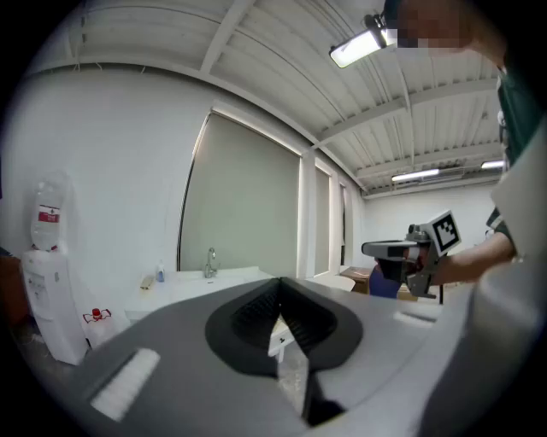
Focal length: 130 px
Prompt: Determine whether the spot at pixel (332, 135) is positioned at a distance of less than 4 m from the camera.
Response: Yes

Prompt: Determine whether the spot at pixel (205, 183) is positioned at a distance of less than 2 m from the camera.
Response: Yes

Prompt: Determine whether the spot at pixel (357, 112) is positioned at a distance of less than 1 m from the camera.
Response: No

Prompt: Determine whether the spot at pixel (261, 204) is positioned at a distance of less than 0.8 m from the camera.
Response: No

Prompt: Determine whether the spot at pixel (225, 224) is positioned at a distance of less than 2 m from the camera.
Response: Yes

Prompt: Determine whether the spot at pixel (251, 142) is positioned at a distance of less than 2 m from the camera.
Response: Yes

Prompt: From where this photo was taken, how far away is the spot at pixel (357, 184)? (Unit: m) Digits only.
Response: 3.51

